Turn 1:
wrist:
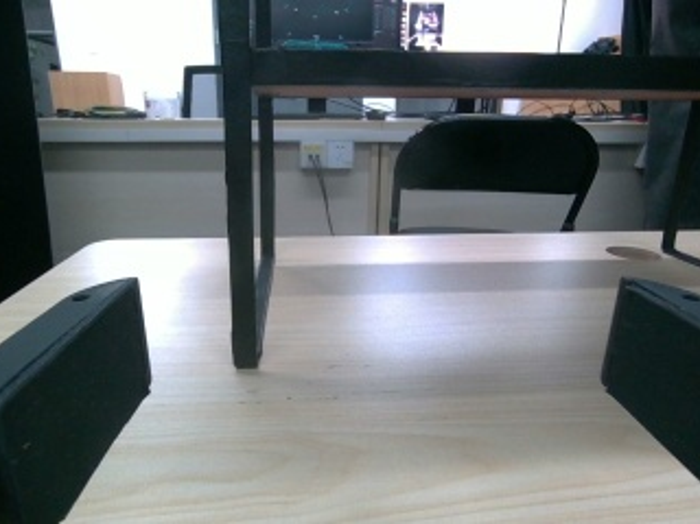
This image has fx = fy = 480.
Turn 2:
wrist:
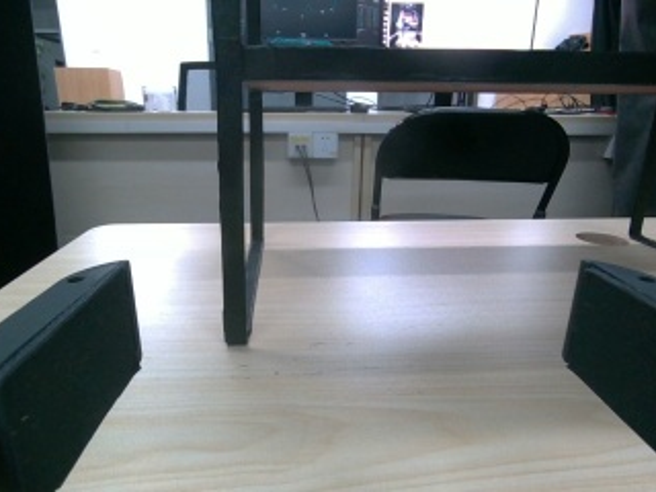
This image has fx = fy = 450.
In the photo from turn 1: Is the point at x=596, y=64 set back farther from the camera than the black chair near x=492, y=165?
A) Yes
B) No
B
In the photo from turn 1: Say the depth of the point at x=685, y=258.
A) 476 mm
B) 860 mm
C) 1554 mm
A
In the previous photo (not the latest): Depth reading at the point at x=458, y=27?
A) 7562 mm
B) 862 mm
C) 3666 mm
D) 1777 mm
D
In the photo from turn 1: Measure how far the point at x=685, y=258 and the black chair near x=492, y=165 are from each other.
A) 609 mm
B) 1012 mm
A
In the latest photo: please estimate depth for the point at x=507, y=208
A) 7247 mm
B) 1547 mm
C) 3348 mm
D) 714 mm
B
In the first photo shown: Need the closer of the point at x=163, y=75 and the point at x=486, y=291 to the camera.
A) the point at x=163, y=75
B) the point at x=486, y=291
B
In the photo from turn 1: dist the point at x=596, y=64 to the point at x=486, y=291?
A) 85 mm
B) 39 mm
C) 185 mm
C
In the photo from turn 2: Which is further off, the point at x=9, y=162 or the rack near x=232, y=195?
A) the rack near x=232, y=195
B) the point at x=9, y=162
B
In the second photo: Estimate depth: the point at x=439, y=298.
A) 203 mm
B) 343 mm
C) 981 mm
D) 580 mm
B
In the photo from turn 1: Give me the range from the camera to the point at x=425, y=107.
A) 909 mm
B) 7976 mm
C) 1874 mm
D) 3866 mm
C
